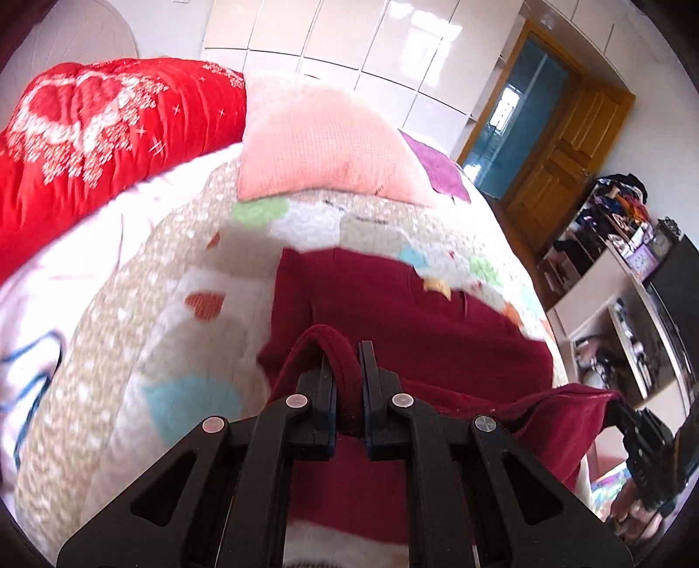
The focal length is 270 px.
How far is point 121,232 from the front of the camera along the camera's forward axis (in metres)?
0.287

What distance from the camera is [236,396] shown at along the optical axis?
0.216m

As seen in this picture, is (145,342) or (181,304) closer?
(145,342)

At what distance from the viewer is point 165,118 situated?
0.315m

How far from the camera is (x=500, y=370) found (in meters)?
0.298

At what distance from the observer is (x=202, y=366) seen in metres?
0.223

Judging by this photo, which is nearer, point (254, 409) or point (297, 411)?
point (297, 411)

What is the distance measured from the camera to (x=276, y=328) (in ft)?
0.838

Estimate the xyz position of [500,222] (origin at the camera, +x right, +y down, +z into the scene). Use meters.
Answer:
(1.575, -0.651, 2.362)

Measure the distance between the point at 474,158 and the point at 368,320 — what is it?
3.111 metres

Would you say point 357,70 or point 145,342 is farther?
point 357,70

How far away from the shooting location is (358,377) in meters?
0.092

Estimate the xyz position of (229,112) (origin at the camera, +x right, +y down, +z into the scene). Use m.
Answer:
(-0.250, -0.372, 0.451)

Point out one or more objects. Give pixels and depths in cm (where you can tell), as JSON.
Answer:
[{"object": "dark red garment", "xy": [393, 315], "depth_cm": 31.5}, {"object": "red duvet", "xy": [86, 130]}]

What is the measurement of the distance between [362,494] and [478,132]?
2954mm

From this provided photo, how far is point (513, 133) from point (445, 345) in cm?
329.4

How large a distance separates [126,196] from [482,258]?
698 millimetres

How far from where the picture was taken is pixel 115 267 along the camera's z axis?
0.244 metres
